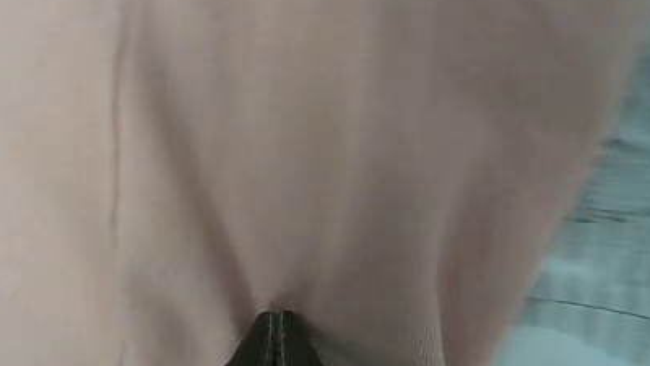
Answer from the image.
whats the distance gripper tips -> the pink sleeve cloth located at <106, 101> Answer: approximately 2.5 in
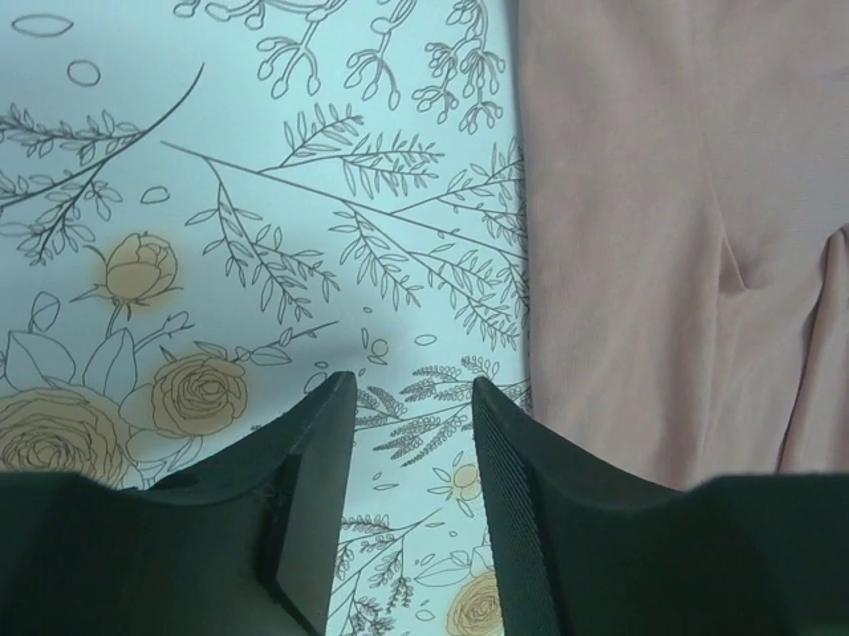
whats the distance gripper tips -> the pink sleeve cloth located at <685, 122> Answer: approximately 5.5 in
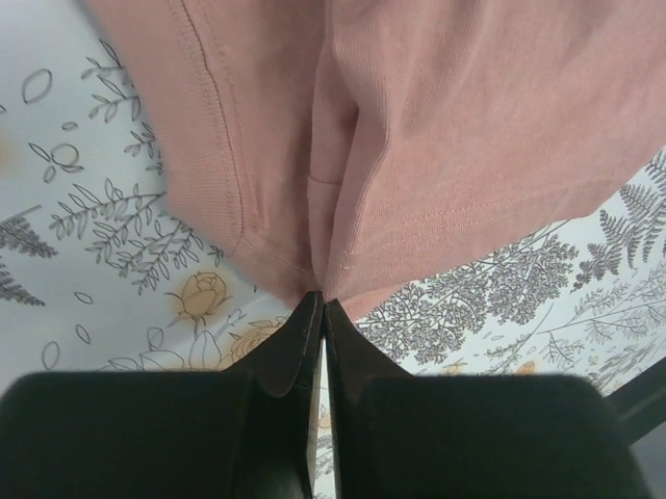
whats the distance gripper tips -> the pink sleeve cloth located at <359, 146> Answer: approximately 2.3 in
